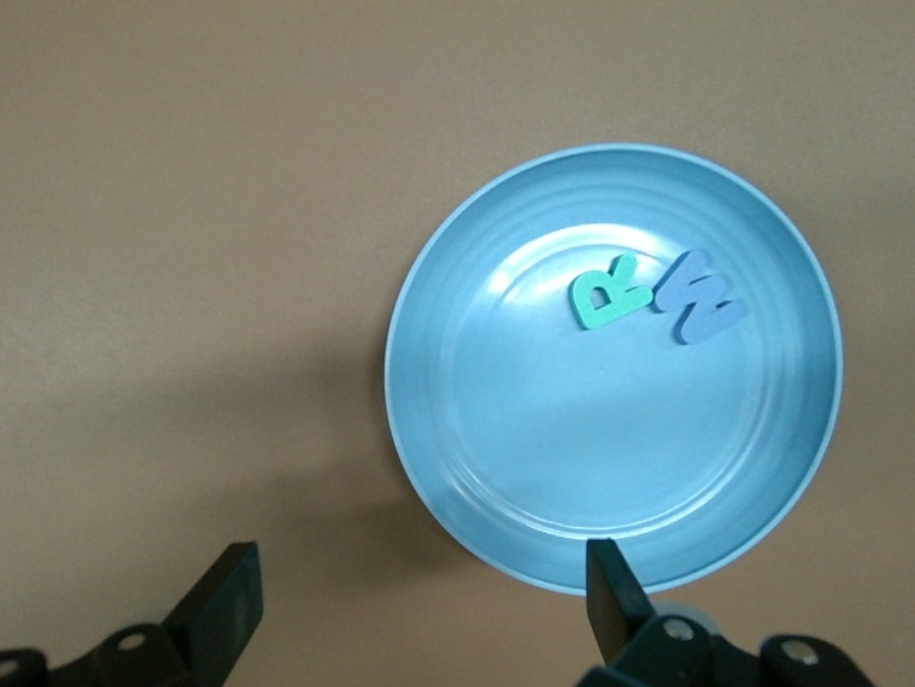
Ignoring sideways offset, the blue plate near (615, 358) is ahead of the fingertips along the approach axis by 9.6 cm.
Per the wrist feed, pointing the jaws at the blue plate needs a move up.
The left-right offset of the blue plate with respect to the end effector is 8.3 cm to the right.
